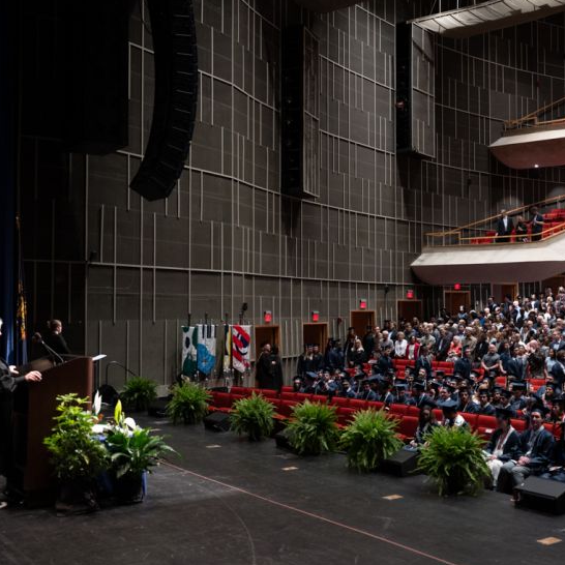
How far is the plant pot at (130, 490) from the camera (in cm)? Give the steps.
Edges: (113, 487), (146, 487)
Physical size: about 30.0 cm
Size in the image = 146 - 113 = 33 px
Focal length: about 710 px
Distance from the camera = focal length * physical size / size in the image = 710 * 30.0 / 33 = 645.5 cm
